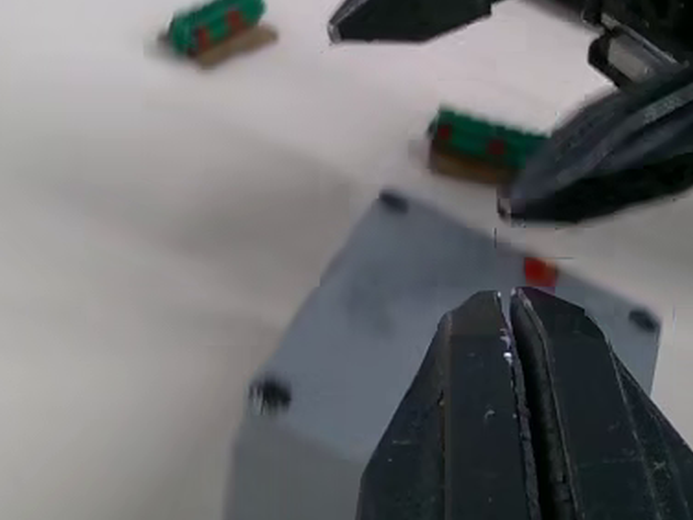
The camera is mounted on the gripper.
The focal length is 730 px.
Give me the range from the camera to pixel x=537, y=339. Answer in centimeters.
7cm
Give the depth of pixel x=403, y=436 relative to the camera. Answer in centimeters.
7cm
What's the camera's distance to pixel x=133, y=351? Answer in centimeters.
19cm
For this image, determine the depth of pixel x=135, y=269. Answer in centimeters.
21cm
Work out how far pixel x=385, y=498 is from pixel x=287, y=388. Answer in centimeters.
8cm
What is the depth value of pixel x=287, y=388? Answer in centimeters.
14cm
